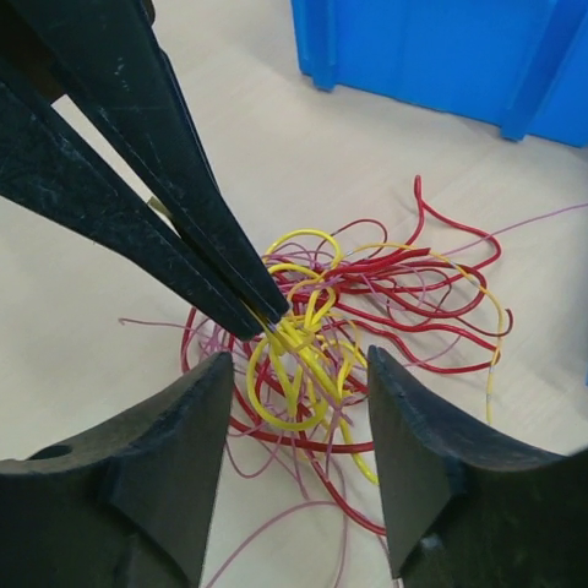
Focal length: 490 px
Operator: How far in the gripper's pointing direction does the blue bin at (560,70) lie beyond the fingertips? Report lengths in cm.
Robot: 18.4 cm
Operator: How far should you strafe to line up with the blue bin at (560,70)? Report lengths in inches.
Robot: right 5.6 in
